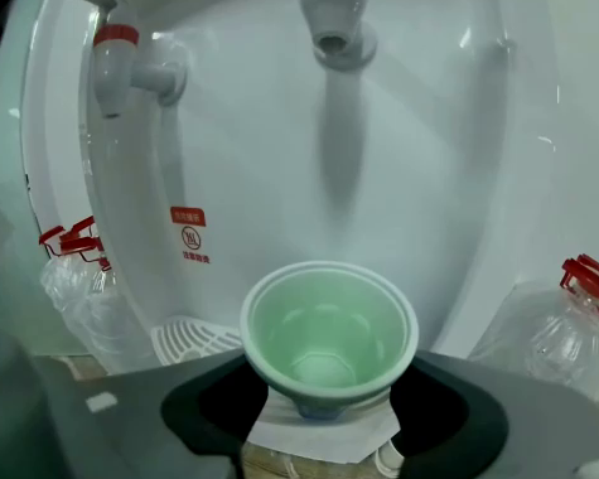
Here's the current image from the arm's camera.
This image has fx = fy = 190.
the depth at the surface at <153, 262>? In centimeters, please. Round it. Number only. 16
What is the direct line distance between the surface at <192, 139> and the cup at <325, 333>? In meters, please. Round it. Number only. 0.14
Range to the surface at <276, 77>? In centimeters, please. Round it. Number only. 8
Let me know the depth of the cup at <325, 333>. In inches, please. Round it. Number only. 4
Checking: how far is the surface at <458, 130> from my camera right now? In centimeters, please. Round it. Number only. 7
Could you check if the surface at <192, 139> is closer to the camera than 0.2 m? Yes
